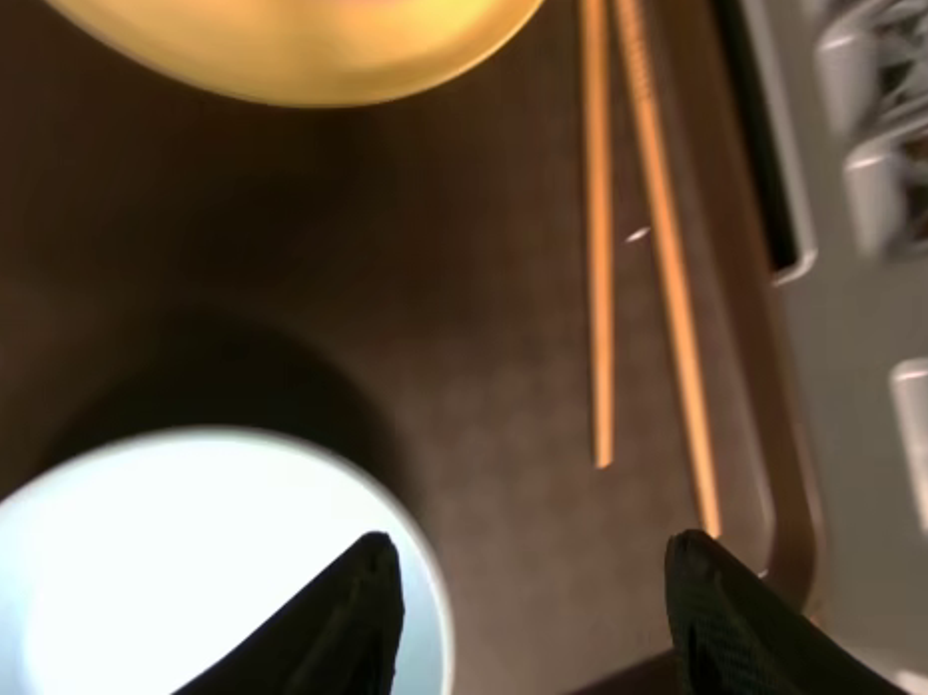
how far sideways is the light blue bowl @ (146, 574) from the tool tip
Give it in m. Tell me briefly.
About 0.108 meters to the left, I think.

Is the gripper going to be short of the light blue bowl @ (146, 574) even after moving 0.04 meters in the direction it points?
yep

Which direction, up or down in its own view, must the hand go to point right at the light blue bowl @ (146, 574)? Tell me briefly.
Down.

